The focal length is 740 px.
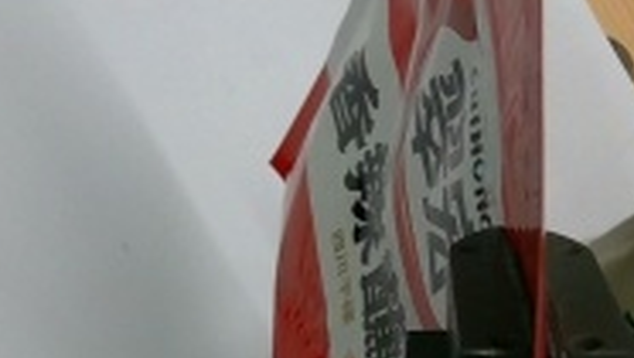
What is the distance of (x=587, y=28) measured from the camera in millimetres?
476

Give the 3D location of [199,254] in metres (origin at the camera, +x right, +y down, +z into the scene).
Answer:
(-0.057, 0.038, 0.384)

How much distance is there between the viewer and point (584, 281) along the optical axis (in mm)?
89

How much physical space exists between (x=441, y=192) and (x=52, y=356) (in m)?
0.277

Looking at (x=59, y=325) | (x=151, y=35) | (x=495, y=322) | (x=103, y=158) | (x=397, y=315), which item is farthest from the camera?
(x=151, y=35)

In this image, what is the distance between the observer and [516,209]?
9.4 cm

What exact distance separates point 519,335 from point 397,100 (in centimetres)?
8.5

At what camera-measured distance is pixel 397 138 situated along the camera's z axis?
0.514 ft

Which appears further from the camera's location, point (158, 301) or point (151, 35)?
point (151, 35)

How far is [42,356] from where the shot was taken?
356 millimetres

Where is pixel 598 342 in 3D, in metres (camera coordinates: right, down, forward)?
(0.030, 0.017, 0.075)

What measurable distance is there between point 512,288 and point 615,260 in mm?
256

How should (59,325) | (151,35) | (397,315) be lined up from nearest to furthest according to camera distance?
1. (397,315)
2. (59,325)
3. (151,35)

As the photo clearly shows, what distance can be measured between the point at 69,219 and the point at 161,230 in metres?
0.041

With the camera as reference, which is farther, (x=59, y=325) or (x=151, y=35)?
(x=151, y=35)

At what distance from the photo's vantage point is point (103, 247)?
375 mm

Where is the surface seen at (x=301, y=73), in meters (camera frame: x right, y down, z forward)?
(-0.006, -0.058, 0.425)

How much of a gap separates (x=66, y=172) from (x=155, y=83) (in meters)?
0.063

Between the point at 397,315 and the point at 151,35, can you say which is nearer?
the point at 397,315

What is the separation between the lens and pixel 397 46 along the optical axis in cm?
15.4

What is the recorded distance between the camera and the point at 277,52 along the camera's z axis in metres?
0.426

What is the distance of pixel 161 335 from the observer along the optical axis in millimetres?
369
